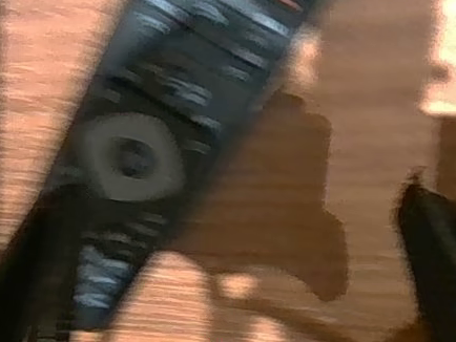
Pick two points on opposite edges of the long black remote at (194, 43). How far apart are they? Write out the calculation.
Physical size ~ 4.6 cm
Opposite edges: (127, 2), (270, 91)
Size in the image = sqrt((270 - 127)**2 + (91 - 2)**2) = 168 px
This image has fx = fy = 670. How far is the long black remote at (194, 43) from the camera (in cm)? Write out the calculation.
Depth = focal length * physical size / size in the image = 670 * 4.6 / 168 = 18.3 cm
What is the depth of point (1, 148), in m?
0.226
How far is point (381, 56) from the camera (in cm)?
18.7
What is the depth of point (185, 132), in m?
0.196
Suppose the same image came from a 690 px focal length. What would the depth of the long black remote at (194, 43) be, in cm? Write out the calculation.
Depth = focal length * physical size / size in the image = 690 * 4.6 / 168 = 18.9 cm
